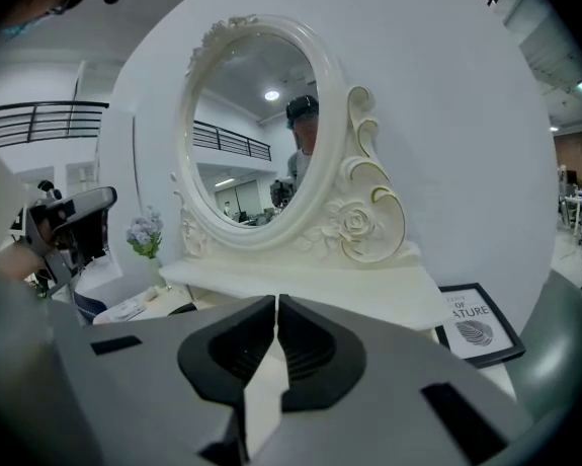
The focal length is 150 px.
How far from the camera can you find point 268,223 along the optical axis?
0.331 meters

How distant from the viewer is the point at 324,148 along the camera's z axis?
23.9 cm

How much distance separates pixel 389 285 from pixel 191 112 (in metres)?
0.723

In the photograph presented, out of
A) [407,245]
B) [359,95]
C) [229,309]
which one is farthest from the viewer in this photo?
[407,245]

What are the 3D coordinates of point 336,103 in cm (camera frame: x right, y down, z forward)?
(8.1, -21.6, 20.4)

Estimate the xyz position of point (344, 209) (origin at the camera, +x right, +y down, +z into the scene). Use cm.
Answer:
(9.4, -4.0, 25.7)

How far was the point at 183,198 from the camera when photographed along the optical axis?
0.430m

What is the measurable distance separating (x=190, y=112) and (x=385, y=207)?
0.641 meters

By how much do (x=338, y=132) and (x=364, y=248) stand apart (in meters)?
0.208

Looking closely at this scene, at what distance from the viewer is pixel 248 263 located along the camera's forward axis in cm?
39.2

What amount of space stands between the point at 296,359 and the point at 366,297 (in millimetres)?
167

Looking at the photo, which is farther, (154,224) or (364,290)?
(154,224)

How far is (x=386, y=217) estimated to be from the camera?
0.779 ft

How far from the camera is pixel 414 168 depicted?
0.660ft

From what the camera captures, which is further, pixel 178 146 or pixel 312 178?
pixel 178 146

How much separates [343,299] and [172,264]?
22.95 inches

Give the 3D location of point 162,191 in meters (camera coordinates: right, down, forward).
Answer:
(-0.592, -0.180, 0.555)

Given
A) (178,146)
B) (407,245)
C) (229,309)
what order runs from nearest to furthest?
(229,309) < (407,245) < (178,146)

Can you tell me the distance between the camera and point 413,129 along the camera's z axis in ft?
0.592

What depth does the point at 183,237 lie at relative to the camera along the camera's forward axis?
50.3 cm

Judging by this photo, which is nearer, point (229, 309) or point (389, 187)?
point (229, 309)

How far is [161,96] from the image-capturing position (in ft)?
1.349

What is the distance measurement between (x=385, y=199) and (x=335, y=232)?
0.104m
